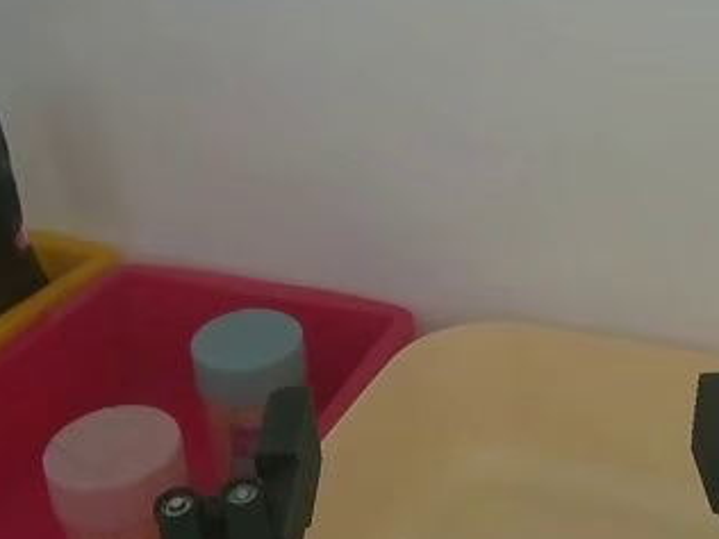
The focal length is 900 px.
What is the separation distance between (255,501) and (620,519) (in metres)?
0.291

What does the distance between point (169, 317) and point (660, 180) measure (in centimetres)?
27.2

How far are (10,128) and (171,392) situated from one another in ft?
0.575

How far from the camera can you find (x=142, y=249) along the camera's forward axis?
1.723 ft

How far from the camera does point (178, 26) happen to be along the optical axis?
1.483ft

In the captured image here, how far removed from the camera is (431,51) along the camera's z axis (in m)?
0.398

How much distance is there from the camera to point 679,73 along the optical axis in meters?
0.348

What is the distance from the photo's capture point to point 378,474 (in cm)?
39.1

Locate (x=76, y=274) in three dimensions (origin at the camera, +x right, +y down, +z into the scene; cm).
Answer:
(-15.0, 0.2, 50.0)

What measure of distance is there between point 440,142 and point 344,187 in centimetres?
5.9

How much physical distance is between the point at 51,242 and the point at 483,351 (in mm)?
268

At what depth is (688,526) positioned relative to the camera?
1.266 ft

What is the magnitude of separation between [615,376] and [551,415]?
37 mm

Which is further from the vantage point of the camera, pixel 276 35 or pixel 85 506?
pixel 276 35

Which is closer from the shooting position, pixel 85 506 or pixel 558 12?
pixel 85 506

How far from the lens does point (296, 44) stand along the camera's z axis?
0.430 meters

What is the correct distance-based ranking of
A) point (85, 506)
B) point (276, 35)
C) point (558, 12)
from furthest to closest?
1. point (276, 35)
2. point (558, 12)
3. point (85, 506)

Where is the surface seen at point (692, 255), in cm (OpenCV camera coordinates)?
(14.7, -0.6, 38.2)

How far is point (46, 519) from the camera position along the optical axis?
43.2 cm

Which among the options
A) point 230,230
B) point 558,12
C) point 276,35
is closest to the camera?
point 558,12

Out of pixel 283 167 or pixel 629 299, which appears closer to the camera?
pixel 629 299

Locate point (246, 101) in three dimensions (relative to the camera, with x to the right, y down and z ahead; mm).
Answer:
(-55, -84, 453)

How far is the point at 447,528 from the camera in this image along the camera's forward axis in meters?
0.403
